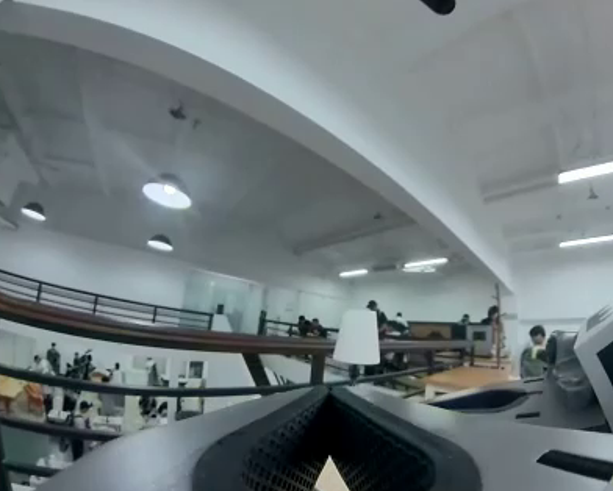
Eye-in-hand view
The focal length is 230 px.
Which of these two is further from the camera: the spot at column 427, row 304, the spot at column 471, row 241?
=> The spot at column 427, row 304.
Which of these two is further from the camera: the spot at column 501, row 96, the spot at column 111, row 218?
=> The spot at column 111, row 218.
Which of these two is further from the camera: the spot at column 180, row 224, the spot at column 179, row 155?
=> The spot at column 180, row 224.
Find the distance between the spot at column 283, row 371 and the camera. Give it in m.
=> 4.43 meters.
